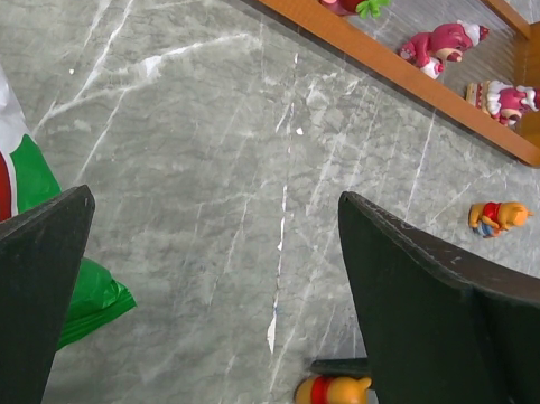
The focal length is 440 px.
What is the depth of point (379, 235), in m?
0.11
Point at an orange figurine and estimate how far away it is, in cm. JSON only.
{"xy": [319, 393], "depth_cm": 26.9}
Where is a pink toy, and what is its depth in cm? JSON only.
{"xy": [427, 49], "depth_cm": 39.2}
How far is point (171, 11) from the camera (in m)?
0.27
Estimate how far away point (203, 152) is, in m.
0.27
